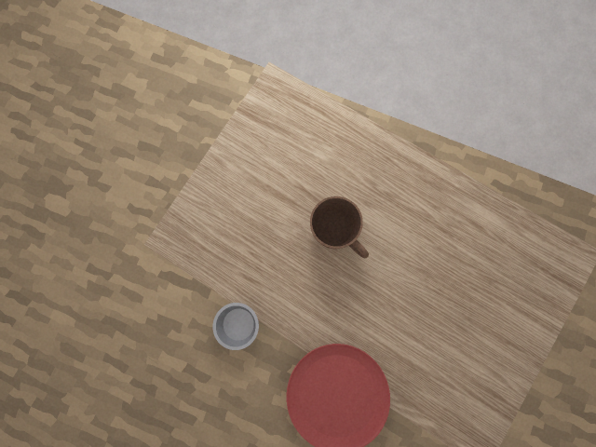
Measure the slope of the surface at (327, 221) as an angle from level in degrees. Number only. 0
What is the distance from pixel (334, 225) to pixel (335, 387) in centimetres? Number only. 25.0
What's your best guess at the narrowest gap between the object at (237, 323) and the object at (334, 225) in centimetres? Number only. 14.4
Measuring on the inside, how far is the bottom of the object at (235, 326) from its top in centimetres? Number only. 2.2
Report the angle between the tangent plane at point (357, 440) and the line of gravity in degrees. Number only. 63
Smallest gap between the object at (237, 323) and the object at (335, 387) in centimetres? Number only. 7.5
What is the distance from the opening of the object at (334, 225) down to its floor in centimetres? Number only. 6.2
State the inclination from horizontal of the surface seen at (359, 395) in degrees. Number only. 0
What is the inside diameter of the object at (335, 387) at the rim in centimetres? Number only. 15.2
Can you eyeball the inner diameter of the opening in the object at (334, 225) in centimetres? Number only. 7.1
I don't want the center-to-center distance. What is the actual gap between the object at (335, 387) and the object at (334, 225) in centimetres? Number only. 13.4
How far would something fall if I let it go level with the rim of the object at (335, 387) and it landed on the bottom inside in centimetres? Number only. 0.9
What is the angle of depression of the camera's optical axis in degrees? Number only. 81
